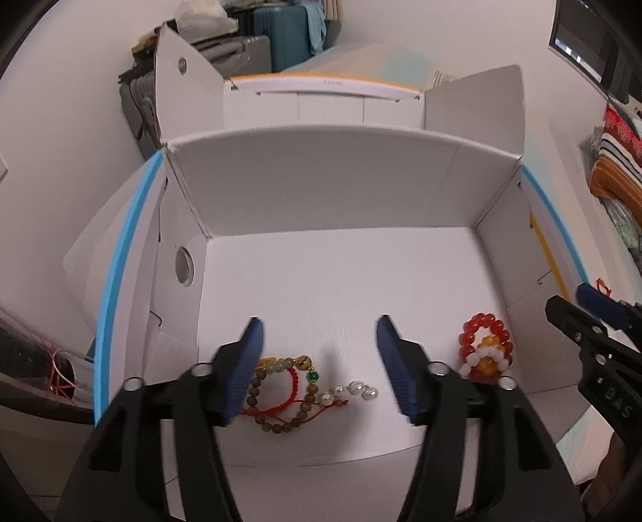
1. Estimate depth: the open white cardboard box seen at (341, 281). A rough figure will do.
23 cm
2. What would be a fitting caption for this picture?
Gripper reaching for beaded bracelets
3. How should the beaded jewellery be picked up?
Grip it gently and lift slowly so the cords don't snag or snap.
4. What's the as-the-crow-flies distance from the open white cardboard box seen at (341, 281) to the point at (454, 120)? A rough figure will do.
30 cm
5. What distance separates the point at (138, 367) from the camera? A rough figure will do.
10 cm
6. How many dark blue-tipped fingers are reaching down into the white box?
Two fingers
